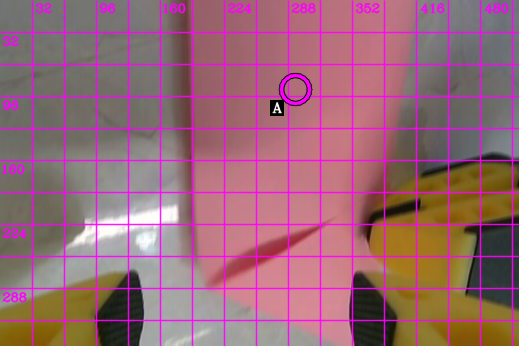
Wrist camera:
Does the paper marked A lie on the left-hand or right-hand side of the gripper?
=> right
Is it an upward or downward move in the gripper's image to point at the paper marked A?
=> up
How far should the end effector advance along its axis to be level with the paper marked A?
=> approximately 5.7 centimeters
